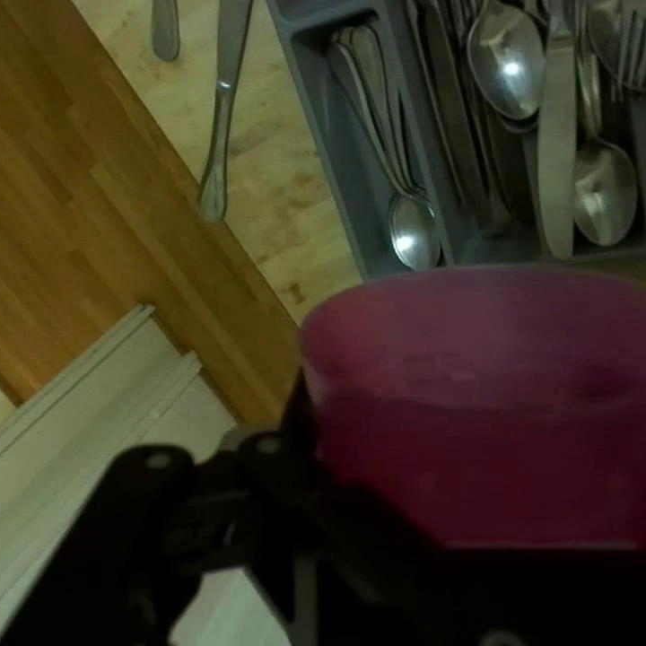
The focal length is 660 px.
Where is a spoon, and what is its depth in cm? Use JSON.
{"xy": [504, 41], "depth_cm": 37.4}
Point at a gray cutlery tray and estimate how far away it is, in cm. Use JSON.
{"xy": [305, 46], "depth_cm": 41.6}
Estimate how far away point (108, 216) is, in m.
1.845
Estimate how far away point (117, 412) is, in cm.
177.6
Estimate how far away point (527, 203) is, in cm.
43.6
